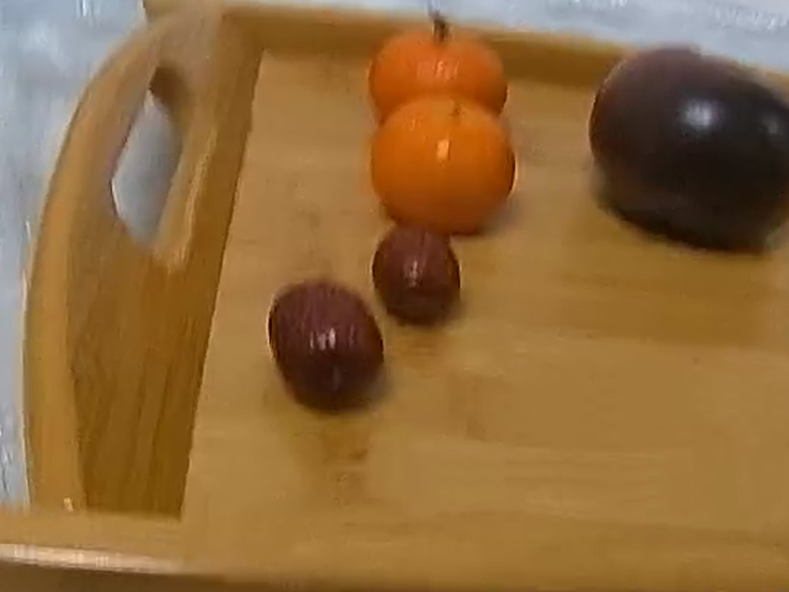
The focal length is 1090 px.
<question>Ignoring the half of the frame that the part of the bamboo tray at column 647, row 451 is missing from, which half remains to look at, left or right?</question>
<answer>right</answer>
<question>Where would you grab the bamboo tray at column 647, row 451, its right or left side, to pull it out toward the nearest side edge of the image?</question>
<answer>right</answer>
